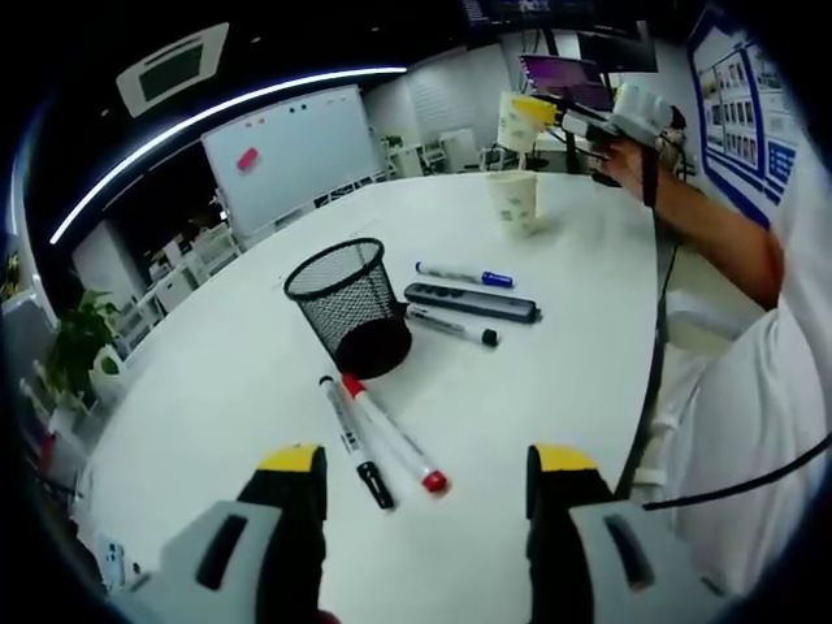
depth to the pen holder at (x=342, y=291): 18.5 centimeters
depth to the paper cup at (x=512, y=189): 32.5 centimeters
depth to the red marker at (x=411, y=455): 15.9 centimeters
